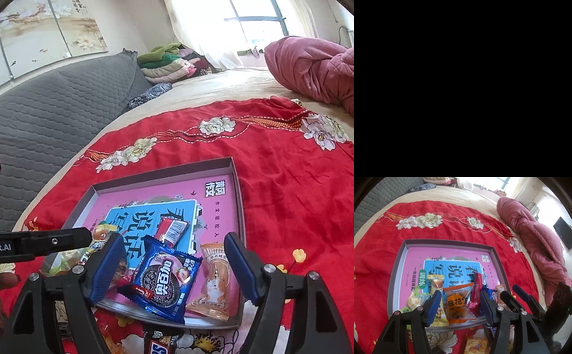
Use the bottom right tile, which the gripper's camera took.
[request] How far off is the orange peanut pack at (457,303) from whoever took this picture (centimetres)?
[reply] 14.3
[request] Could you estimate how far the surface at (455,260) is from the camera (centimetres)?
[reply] 24.6
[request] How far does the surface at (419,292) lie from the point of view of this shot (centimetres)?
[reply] 16.7
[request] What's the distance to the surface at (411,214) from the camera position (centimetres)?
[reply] 29.2
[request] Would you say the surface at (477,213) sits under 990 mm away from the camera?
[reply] Yep
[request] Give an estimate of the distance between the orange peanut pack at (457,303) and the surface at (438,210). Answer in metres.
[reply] 0.452
